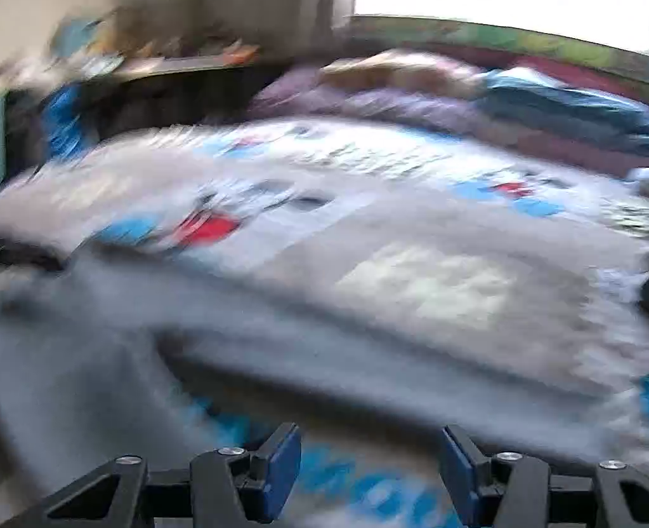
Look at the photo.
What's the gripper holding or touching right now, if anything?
The gripper is open and doesn't appear to be holding anything.
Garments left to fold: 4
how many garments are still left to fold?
4 garments
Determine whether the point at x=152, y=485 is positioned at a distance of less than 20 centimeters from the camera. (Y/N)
Y
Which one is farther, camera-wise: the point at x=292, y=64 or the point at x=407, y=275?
point at x=292, y=64
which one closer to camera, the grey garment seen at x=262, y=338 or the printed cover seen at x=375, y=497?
printed cover
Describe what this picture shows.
A blurry view of a bed with a printed cover, a grey cloth item lying across its near side, folded fabrics or pillows at the back, and two black gripper fingers at the bottom edge.
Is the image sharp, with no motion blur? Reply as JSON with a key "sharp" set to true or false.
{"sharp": false}
